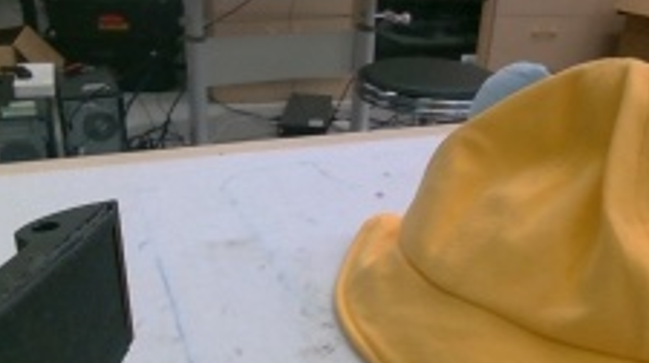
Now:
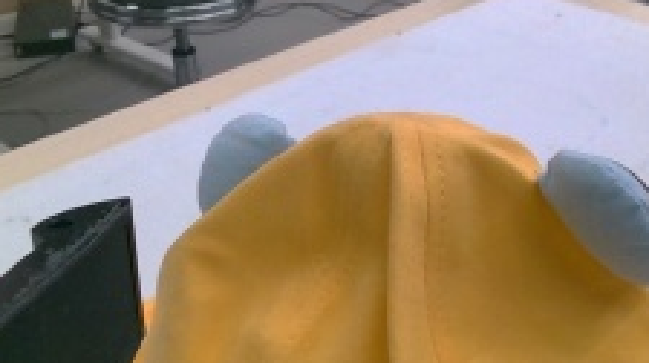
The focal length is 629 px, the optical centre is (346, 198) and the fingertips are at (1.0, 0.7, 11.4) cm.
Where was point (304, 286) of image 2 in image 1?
[539, 172]
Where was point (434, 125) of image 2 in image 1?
out of view
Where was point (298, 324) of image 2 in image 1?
[532, 189]
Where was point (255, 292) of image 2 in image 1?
[501, 175]
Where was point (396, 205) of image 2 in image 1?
[624, 107]
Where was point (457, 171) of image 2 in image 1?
out of view
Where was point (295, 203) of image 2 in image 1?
[544, 116]
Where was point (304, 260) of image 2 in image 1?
[542, 159]
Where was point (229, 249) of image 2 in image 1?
[489, 142]
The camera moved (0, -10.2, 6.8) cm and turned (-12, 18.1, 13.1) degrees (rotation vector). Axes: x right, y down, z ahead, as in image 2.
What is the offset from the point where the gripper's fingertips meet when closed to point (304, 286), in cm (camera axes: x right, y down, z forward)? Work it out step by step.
In image 1: (539, 172)
Lens distortion: small
With the camera's turn undone = (539, 172) rotated by (12, -18.1, -13.1) degrees = (313, 20)
Parallax in y = 20 - 286 = -266 px
Pixels from centre = 20 - 198 = -178 px
Depth = (focal length * move down - pixels from centre * move ahead) / parallax = (629 * (-10.2) - (-178) * 6.8) / (-266) = (-6415.8 - (-1210.4)) / (-266) = -5205.4 / (-266) = 19.6 cm
Right of the camera = (x - centre x) * depth / focal length = (304 - 346) * 19.6 / 629 = -1.3 cm
Down from the camera = (y - centre y) * depth / focal length = (286 - 198) * 19.6 / 629 = 2.7 cm
From the fingertips = (right, down, depth) - fingertips = (-1.3, 2.7, 19.6) - (1.0, 0.7, 11.4) = (-2.3, 2.0, 8.2) cm
Would the fingertips close on that exact spot? no
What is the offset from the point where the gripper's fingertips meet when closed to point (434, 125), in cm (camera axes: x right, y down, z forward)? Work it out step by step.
In image 1: out of view, so can't triangulate
Depth ≈ 19.0 cm
Right of the camera = (x - centre x) * depth / focal length = (434 - 346) * 19.0 / 629 = 2.7 cm
Down from the camera = (y - centre y) * depth / focal length = (125 - 198) * 19.0 / 629 = -2.2 cm
From the fingertips = (right, down, depth) - fingertips = (2.7, -2.2, 19.0) - (1.0, 0.7, 11.4) = (1.7, -2.9, 7.6) cm
Would the fingertips close on that exact spot? no
